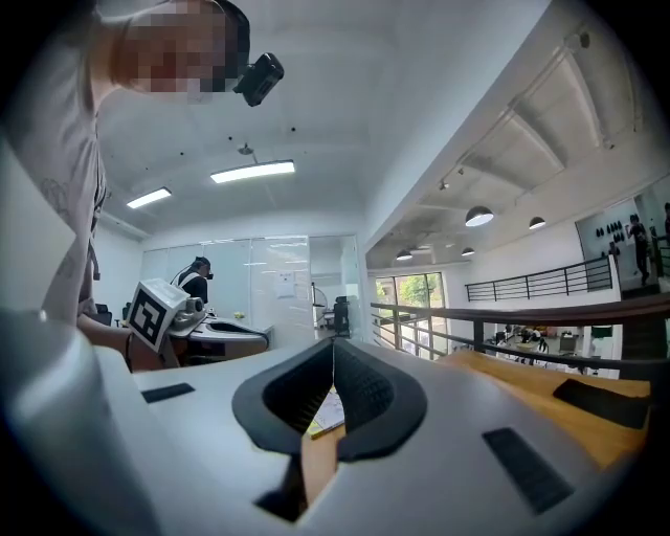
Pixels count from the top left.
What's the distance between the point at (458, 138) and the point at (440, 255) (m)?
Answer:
about 4.94 m
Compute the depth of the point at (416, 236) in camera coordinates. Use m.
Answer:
about 5.56 m
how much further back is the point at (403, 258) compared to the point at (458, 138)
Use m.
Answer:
about 3.86 m
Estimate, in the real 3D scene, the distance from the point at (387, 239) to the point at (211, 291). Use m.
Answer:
about 5.45 m
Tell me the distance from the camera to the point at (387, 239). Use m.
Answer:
about 5.60 m
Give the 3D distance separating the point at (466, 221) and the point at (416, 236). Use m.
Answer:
about 3.49 m
